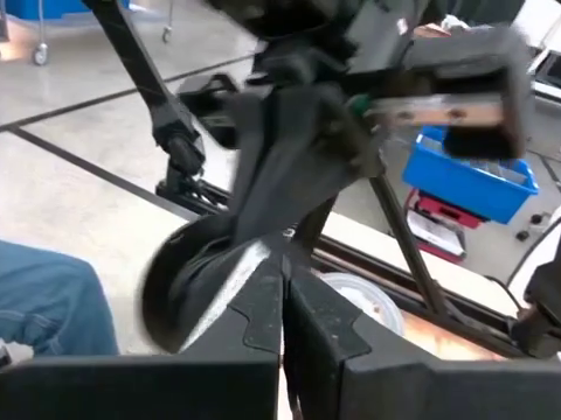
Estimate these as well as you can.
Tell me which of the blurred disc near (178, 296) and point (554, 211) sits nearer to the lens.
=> blurred disc near (178, 296)
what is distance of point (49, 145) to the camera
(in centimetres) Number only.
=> 201.1
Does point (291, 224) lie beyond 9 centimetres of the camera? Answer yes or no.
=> Yes
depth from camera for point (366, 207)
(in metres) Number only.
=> 2.383
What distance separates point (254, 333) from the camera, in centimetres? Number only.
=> 6.4
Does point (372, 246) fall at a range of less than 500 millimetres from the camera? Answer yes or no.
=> No
